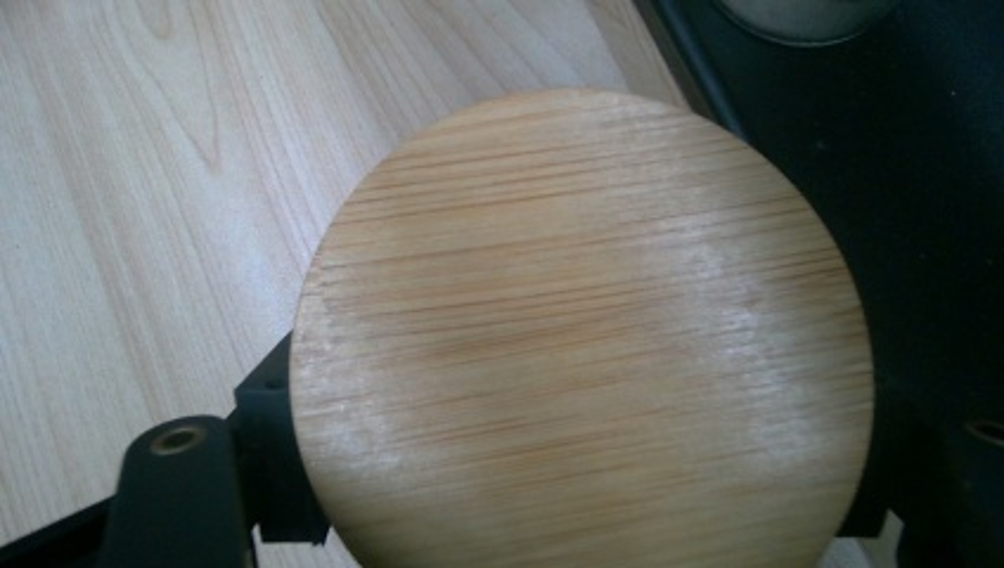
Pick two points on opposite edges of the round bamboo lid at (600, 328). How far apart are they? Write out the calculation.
True size: about 6.2 cm
Endpoints: (297, 328), (865, 328)
Size in pixels = 865 - 297 = 568 px
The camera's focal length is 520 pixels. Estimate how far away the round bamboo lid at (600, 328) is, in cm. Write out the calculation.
Depth = focal length * true size / size in pixels = 520 * 6.2 / 568 = 5.7 cm
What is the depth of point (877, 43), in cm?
14.6
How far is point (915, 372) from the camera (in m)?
0.129
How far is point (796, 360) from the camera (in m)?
0.055
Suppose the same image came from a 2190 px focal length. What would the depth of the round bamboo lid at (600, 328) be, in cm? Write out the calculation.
Depth = focal length * true size / size in pixels = 2190 * 6.2 / 568 = 23.9 cm
